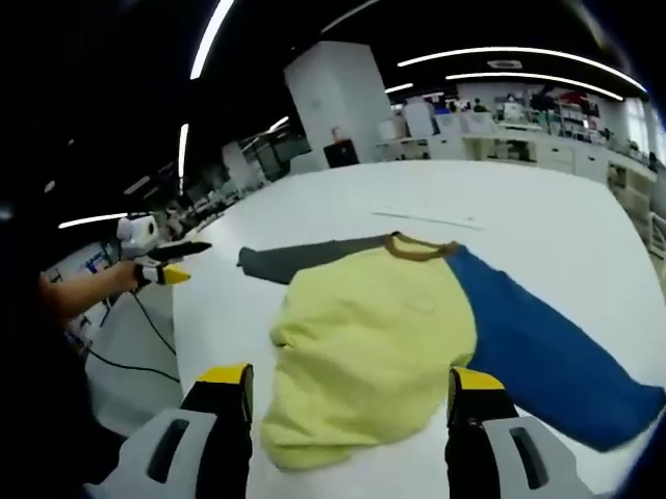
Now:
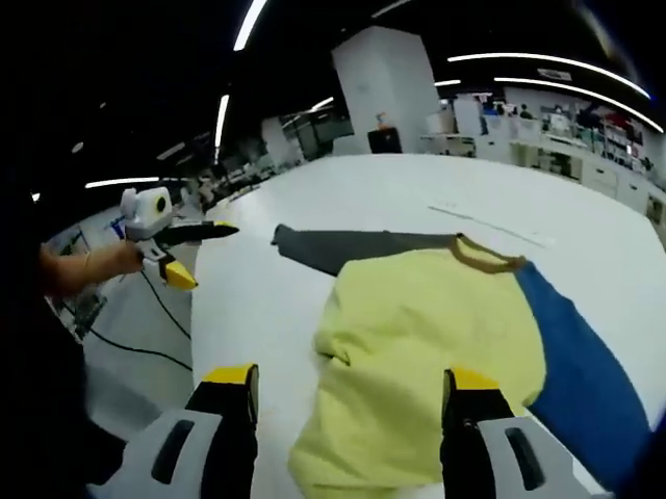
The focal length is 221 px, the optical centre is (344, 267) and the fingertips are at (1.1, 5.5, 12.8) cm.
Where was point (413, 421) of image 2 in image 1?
[356, 390]
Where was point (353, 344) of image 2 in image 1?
[299, 333]
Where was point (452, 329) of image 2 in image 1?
[386, 313]
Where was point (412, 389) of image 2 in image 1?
[352, 363]
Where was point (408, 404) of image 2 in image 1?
[350, 376]
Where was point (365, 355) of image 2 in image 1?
[311, 342]
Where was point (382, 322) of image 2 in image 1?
[324, 315]
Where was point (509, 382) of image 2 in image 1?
[439, 350]
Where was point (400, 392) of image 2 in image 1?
[341, 367]
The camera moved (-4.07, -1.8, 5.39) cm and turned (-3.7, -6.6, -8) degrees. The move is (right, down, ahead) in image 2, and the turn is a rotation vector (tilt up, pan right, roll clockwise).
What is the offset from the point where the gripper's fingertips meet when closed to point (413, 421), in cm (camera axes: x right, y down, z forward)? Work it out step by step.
Match in image 1: (356, 390)
Lens distortion: too large to triangulate
Estimated depth ≈ 13.5 cm
Right of the camera ≈ 5.3 cm
Down from the camera ≈ 11.9 cm
Offset = (right, down, depth) - fingertips = (5.3, 11.9, 13.5) - (1.1, 5.5, 12.8) = (4.2, 6.4, 0.7) cm
Between the fingers? no
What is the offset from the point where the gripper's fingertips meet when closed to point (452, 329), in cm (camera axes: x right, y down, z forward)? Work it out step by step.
Match in image 1: (386, 313)
Lens distortion: too large to triangulate
Estimated depth ≈ 21.0 cm
Right of the camera ≈ 11.4 cm
Down from the camera ≈ 6.5 cm
Offset = (right, down, depth) - fingertips = (11.4, 6.5, 21.0) - (1.1, 5.5, 12.8) = (10.3, 1.0, 8.2) cm
Between the fingers? no
